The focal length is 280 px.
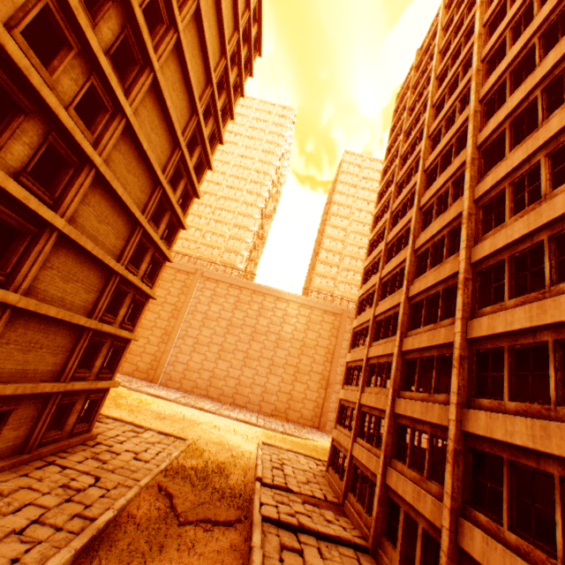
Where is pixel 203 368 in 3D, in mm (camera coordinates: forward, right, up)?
(42188, -11799, -12854)

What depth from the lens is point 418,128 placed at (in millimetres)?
22453

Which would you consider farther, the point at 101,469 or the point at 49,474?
the point at 101,469

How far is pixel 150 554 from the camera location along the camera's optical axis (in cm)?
892

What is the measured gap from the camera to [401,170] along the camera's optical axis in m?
24.6

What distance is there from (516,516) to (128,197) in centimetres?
2138

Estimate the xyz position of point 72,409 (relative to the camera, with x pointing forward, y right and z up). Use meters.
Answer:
(15.08, -11.19, -6.76)

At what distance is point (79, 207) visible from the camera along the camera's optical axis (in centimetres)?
1189

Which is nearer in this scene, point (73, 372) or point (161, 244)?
point (73, 372)

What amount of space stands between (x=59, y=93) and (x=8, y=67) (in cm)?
172

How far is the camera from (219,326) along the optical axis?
145 ft

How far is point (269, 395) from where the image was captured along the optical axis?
1640 inches

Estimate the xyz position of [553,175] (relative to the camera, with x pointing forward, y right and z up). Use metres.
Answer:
(10.22, 9.82, 3.88)

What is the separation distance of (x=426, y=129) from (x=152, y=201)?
19188 mm

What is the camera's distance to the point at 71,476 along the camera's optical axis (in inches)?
487

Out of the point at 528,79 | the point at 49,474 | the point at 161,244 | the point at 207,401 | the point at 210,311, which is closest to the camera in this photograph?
the point at 528,79

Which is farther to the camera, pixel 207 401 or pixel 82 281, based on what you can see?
pixel 207 401

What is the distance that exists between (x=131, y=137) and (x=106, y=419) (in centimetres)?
2005

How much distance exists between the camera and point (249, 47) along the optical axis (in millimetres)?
25781

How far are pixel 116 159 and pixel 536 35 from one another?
1830 centimetres

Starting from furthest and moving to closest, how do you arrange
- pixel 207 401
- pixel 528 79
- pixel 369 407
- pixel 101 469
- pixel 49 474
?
pixel 207 401 → pixel 369 407 → pixel 101 469 → pixel 49 474 → pixel 528 79

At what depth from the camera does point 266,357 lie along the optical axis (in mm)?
43312

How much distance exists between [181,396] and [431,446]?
32287 millimetres
